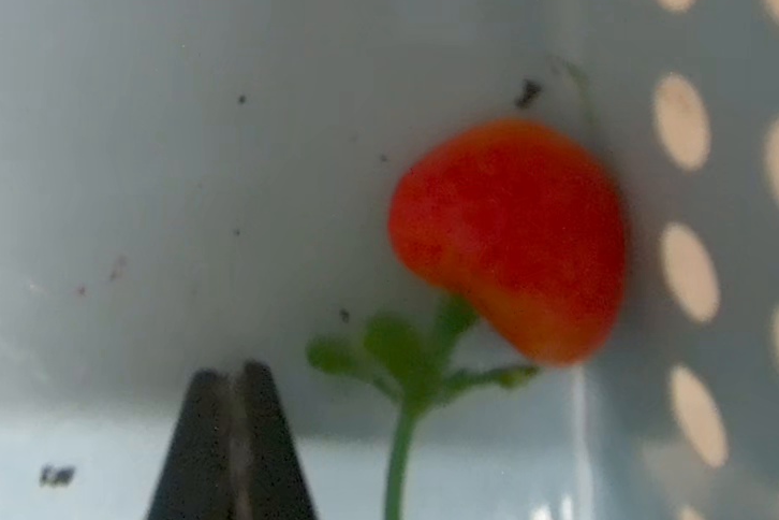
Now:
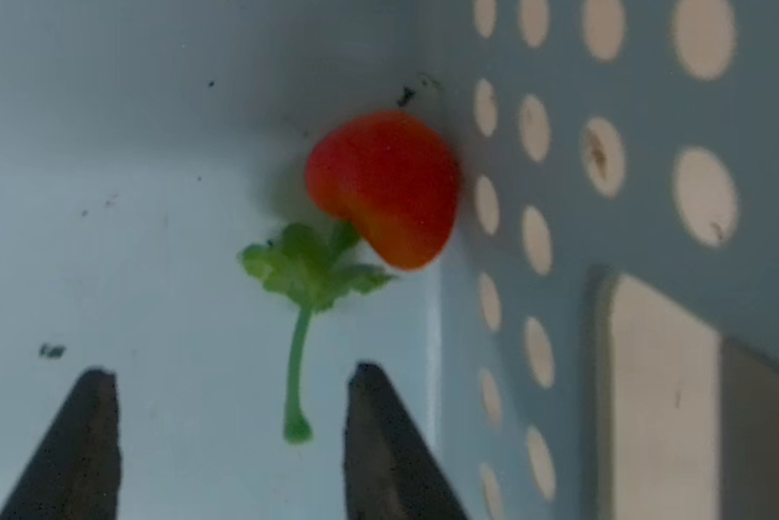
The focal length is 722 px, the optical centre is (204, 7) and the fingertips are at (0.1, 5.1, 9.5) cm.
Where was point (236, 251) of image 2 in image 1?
[301, 343]
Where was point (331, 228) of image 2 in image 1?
[435, 306]
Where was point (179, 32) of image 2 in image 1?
[188, 31]
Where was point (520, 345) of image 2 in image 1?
[778, 513]
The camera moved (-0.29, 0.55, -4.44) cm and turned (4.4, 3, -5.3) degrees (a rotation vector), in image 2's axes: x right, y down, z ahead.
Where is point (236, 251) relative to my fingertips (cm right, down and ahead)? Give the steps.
Match in image 1: (301, 343)
Lens distortion: small
Corrected for the turn = (301, 343) rotated by (-4.4, -3, 5.3) degrees = (231, 417)
Disparity in y = 417 - 251 = 166 px
Pixels from centre = 417 - 7 = 410 px
Depth = (focal length × move down - pixels from centre × move ahead) / disparity = (722 × 0.55 - 410 × (-4.44)) / 166 = (397.1 - (-1820.4)) / 166 = 2217.5 / 166 = 13.4 cm
Right of the camera ≈ 0.6 cm
Down from the camera ≈ 4.2 cm
From the fingertips = (right, down, depth) - fingertips = (0.6, 4.2, 13.4) - (0.1, 5.1, 9.5) = (0.5, -0.9, 3.9) cm
Is that point where the fingertips would close? no
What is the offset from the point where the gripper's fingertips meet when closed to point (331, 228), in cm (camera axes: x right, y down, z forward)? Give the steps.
Match in image 1: (435, 306)
Lens distortion: small
Corrected for the turn = (435, 306) rotated by (-4.4, -3, 5.3) degrees = (370, 387)
Disparity in y = 387 - 228 = 159 px
Pixels from centre = 387 - 7 = 380 px
Depth = (focal length × move down - pixels from centre × move ahead) / disparity = (722 × 0.55 - 380 × (-4.44)) / 159 = (397.1 - (-1687.2)) / 159 = 2084.3 / 159 = 13.1 cm
Right of the camera ≈ 2.3 cm
Down from the camera ≈ 3.7 cm
From the fingertips = (right, down, depth) - fingertips = (2.3, 3.7, 13.1) - (0.1, 5.1, 9.5) = (2.2, -1.4, 3.6) cm
Is that point where the fingertips would close? no
